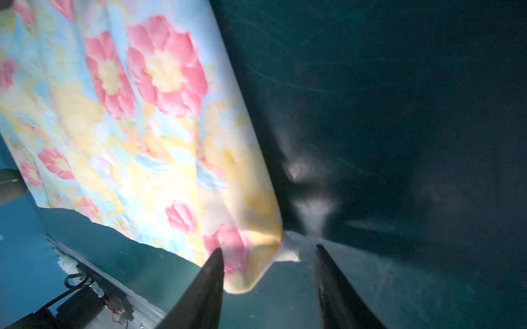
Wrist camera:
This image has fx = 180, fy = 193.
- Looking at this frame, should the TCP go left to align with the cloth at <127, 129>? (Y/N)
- Y
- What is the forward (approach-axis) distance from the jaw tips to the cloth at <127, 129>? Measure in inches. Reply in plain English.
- The axial distance from the jaws to the cloth at <127, 129> is 2.2 in.
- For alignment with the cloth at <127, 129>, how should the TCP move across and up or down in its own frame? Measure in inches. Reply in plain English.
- To center the cloth at <127, 129> on the tool axis, the gripper moves 3.6 in left and 1.8 in up.
